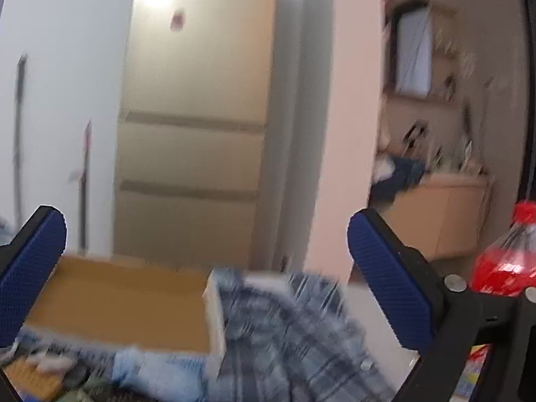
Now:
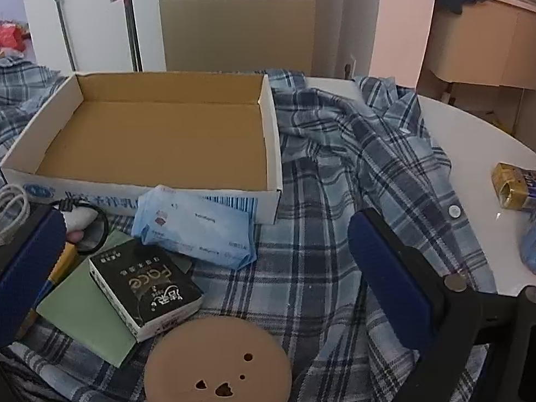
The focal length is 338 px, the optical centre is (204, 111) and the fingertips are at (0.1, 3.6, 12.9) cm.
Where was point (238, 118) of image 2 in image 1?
[187, 305]
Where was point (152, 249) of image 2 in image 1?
[126, 391]
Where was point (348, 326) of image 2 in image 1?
out of view
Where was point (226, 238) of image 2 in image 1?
[182, 385]
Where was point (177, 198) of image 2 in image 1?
[146, 356]
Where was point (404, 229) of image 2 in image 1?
[318, 381]
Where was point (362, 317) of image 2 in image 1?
out of view
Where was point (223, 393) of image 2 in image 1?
out of view
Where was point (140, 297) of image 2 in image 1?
out of view
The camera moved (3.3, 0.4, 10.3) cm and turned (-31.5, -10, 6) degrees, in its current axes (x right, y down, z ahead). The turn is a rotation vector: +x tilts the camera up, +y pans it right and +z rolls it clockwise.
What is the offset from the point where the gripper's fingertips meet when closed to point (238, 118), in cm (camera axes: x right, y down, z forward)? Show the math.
Match in image 1: (187, 305)
Lens distortion: too large to triangulate
Depth by eye ≈ 37.7 cm
Right of the camera = (x - centre x) × depth / focal length = (238 - 204) × 37.7 / 338 = 3.8 cm
Down from the camera = (y - centre y) × depth / focal length = (118 - 111) × 37.7 / 338 = 0.8 cm
Offset = (right, down, depth) - fingertips = (3.8, 0.8, 37.7) - (0.1, 3.6, 12.9) = (3.7, -2.8, 24.8) cm
Would the fingertips close on that exact spot? no
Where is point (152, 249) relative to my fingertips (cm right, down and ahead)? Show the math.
Match in image 1: (126, 391)
Lens distortion: too large to triangulate
Depth by eye ≈ 21.1 cm
Right of the camera ≈ -3.5 cm
Down from the camera ≈ 9.2 cm
Offset = (right, down, depth) - fingertips = (-3.5, 9.2, 21.1) - (0.1, 3.6, 12.9) = (-3.6, 5.6, 8.2) cm
Would the fingertips close on that exact spot? no
